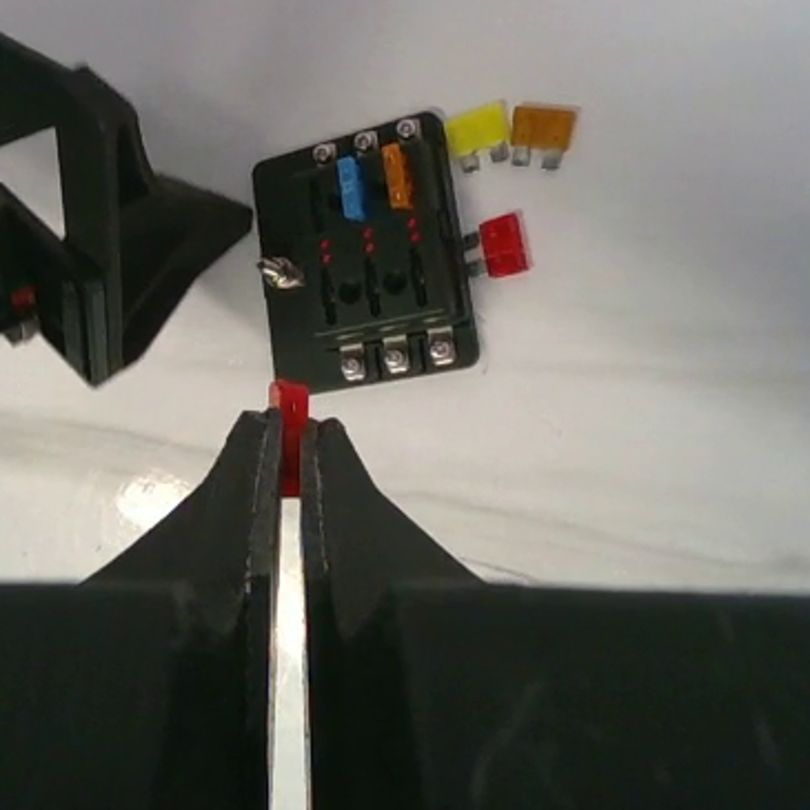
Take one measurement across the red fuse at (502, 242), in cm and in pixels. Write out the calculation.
Physical span: about 1.8 cm
Endpoints: (497, 218), (509, 274)
Apparent span = sqrt((509 - 497)^2 + (274 - 218)^2) = 57 px
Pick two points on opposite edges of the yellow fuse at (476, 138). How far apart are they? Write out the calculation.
Physical span: about 1.9 cm
Endpoints: (449, 148), (506, 129)
Apparent span = sqrt((506 - 449)^2 + (148 - 129)^2) = 60 px
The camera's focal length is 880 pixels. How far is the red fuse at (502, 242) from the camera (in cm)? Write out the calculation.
Distance from the camera = focal length * physical span / apparent span = 880 * 1.8 / 57 = 27.8 cm
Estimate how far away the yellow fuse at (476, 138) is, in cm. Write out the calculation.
Distance from the camera = focal length * physical span / apparent span = 880 * 1.9 / 60 = 27.9 cm
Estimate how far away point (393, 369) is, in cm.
27.7
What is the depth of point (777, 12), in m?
0.25
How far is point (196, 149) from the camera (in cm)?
32.9
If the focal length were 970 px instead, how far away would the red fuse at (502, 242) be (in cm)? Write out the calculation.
Distance from the camera = focal length * physical span / apparent span = 970 * 1.8 / 57 = 30.6 cm
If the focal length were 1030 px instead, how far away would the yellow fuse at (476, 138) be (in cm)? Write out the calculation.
Distance from the camera = focal length * physical span / apparent span = 1030 * 1.9 / 60 = 32.6 cm
